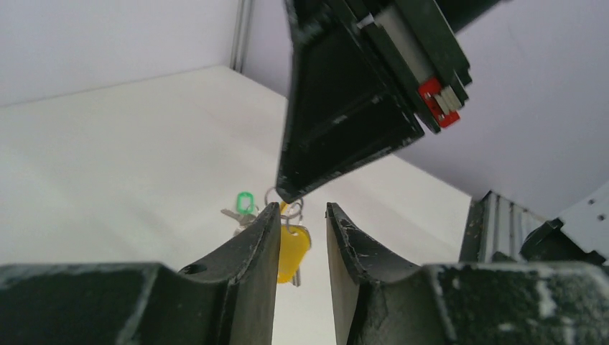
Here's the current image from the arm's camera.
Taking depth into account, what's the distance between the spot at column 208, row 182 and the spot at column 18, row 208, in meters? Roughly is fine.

0.22 meters

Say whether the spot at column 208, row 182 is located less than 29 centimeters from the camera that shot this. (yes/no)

no

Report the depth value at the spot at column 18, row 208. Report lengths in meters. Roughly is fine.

0.35 meters

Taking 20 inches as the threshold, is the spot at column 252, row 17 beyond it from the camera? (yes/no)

yes

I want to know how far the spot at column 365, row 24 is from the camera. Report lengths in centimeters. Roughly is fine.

11 centimeters

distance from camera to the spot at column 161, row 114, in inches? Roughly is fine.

23 inches

